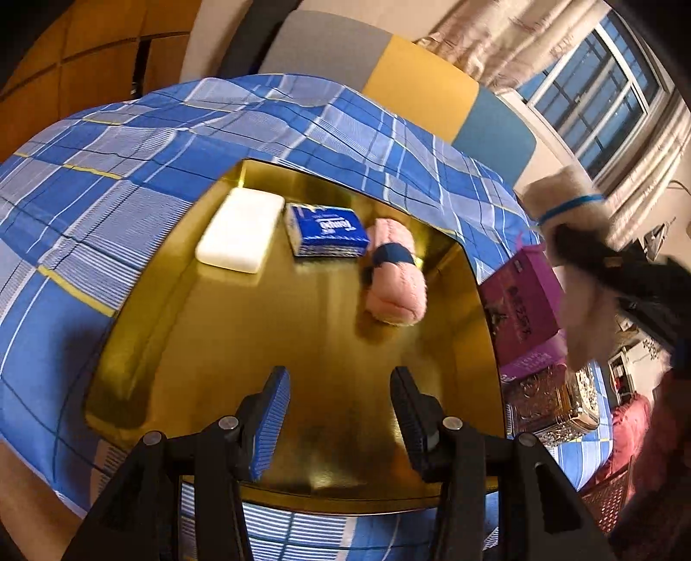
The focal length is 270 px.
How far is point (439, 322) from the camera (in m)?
0.273
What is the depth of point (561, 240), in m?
0.094
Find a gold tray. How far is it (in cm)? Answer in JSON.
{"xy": [182, 310], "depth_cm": 17.7}
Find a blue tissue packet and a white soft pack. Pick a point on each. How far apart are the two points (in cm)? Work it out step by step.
Blue tissue packet: pixel (326, 231), depth ≈ 23.3 cm
White soft pack: pixel (240, 231), depth ≈ 21.9 cm
Difference in the image plane ≈ 7.6 cm
Depth difference = 23.3 − 21.9 = 1.4 cm
Distance = √(difference in the image plane² + depth difference²) = √(7.6² + 1.4²) = 7.7 cm
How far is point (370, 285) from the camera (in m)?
0.264
